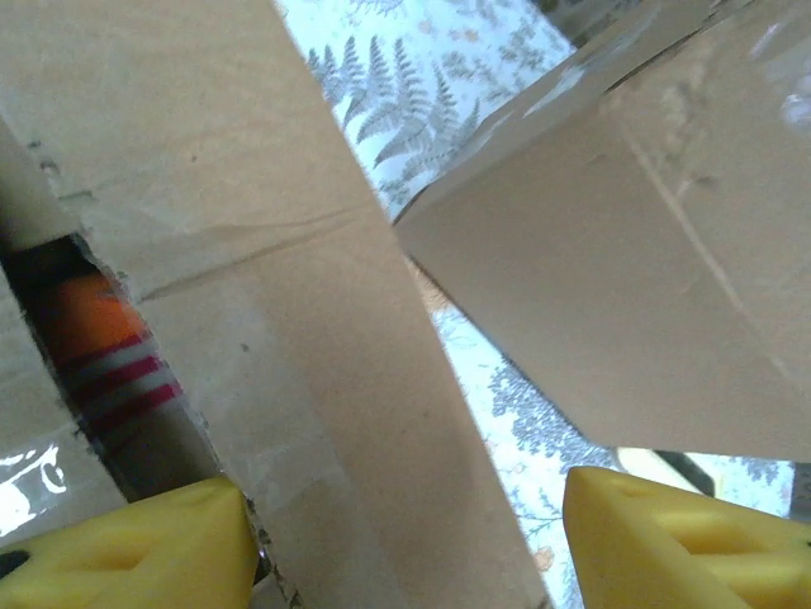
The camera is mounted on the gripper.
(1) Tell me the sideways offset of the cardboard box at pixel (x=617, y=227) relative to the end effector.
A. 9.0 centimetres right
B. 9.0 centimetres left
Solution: A. 9.0 centimetres right
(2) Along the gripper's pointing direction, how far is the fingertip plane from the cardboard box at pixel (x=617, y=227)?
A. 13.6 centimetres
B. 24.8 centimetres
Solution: A. 13.6 centimetres
